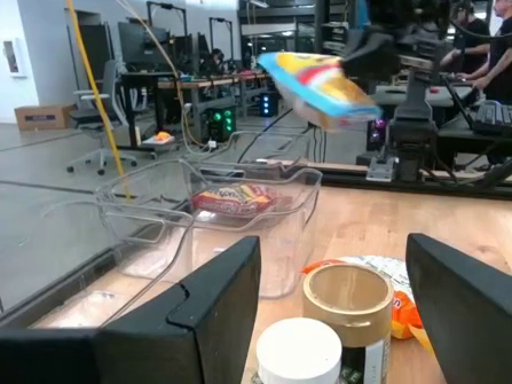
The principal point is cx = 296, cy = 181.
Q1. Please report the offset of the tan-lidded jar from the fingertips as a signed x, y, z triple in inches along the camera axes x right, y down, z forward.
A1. (1.0, 2.2, 5.6)

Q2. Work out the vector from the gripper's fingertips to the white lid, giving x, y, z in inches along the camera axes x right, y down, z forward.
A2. (-0.3, 2.6, 3.3)

